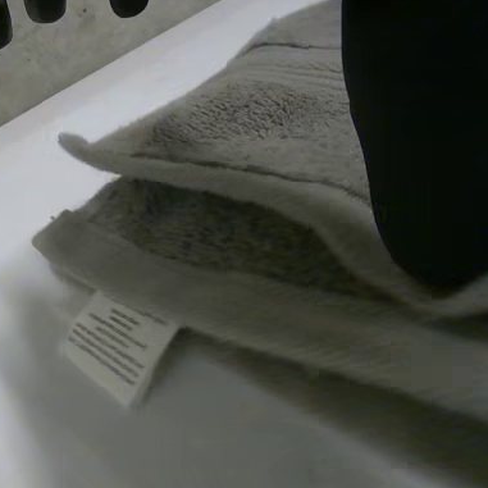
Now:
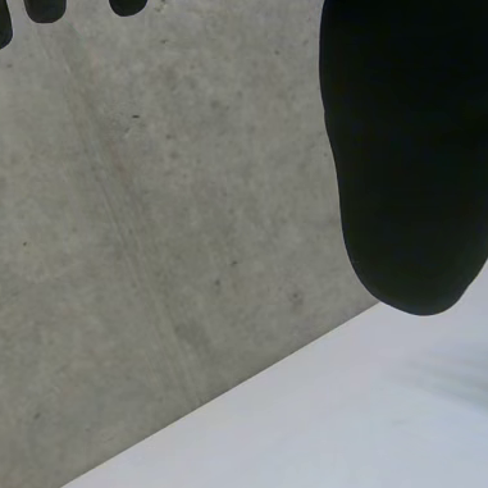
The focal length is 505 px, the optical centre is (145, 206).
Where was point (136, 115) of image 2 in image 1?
out of view
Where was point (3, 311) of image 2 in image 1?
out of view
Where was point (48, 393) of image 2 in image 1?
out of view
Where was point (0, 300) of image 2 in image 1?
out of view
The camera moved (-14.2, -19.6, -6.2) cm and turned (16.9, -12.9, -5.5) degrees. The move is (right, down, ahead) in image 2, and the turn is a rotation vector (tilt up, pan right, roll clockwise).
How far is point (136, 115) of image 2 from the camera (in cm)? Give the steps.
In image 1: out of view, so can't triangulate
Depth ≈ 72.7 cm
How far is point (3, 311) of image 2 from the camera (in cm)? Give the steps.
In image 1: out of view, so can't triangulate
Depth ≈ 65.8 cm
